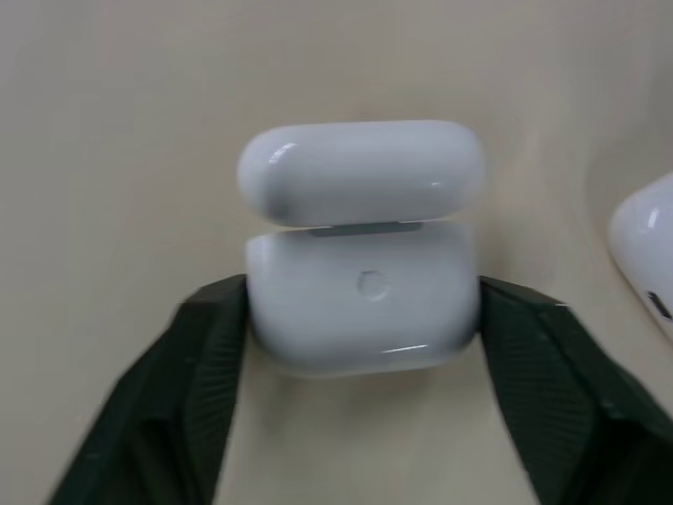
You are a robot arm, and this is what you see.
Question: Does the surface at (539,184) appear deeper in the image than the surface at (383,265)?
(A) Yes (B) No
Answer: (A)

Question: How far from the camera would you say the surface at (454,148) is?
(A) 7.7 cm (B) 4.2 cm (C) 14.4 cm
Answer: (A)

Question: The glossy white case near (362,299) is how far from the camera?
(A) 8.4 cm (B) 14.0 cm
Answer: (A)

Question: What is the distance between the camera and the surface at (667,331)?
(A) 20.9 cm (B) 11.2 cm
Answer: (B)

Question: Find the real distance, not the image one, between the glossy white case near (362,299) and the surface at (322,290).
Answer: 0.8 cm

